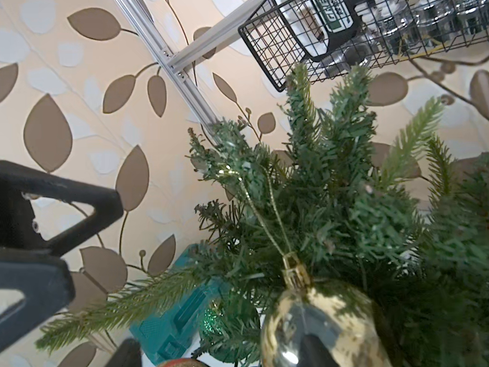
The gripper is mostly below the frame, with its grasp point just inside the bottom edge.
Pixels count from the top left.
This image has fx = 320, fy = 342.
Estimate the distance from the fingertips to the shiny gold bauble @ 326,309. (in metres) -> around 0.058 m
